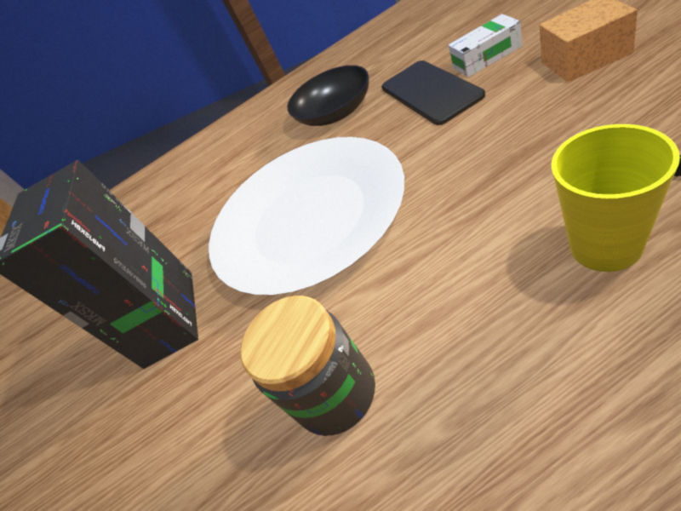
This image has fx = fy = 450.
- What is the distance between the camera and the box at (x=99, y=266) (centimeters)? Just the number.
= 36.9
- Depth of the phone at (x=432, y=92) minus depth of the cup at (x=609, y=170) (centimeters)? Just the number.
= 23.9
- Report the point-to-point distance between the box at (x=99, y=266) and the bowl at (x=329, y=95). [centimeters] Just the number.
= 43.3
